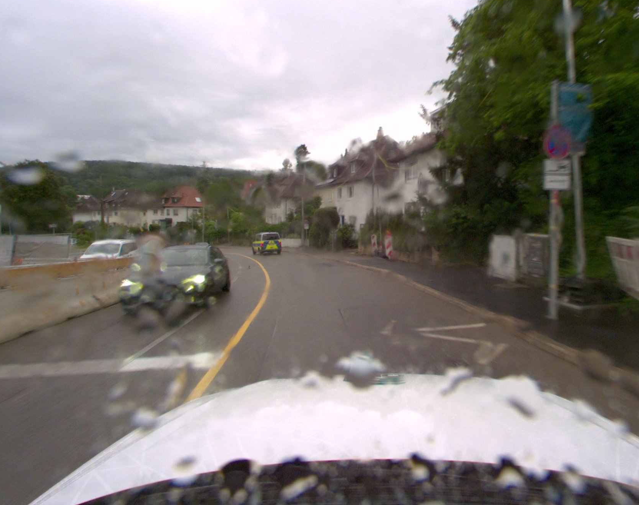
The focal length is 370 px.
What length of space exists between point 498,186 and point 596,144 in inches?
352

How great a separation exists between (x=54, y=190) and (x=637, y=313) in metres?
77.5

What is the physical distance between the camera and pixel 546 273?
823 cm

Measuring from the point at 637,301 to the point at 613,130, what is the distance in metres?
3.99

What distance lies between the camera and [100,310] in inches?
383

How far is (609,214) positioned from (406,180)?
704 inches

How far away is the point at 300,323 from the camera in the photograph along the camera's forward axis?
7.44m

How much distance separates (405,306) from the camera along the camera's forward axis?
8.44 meters

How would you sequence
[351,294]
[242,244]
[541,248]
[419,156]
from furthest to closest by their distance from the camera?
[242,244] > [419,156] > [351,294] > [541,248]

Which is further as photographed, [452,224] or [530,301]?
[452,224]

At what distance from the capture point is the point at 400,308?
818 cm

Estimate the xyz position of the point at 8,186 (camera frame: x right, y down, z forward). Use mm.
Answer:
(-45492, -9870, 62000)

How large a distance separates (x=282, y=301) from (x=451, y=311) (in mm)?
4593

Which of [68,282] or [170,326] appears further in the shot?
[68,282]

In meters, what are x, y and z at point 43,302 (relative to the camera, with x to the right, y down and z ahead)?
(-5.14, 0.91, 7.96)

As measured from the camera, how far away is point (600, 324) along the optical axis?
534 centimetres

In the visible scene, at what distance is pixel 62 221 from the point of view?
66.5 metres

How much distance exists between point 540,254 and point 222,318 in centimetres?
756

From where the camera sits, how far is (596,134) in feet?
25.0

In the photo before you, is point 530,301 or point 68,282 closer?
point 530,301

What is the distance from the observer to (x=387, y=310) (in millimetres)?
8079

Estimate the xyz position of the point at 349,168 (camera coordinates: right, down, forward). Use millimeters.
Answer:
(3562, -9149, 40434)

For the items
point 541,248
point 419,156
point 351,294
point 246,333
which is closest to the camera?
point 246,333
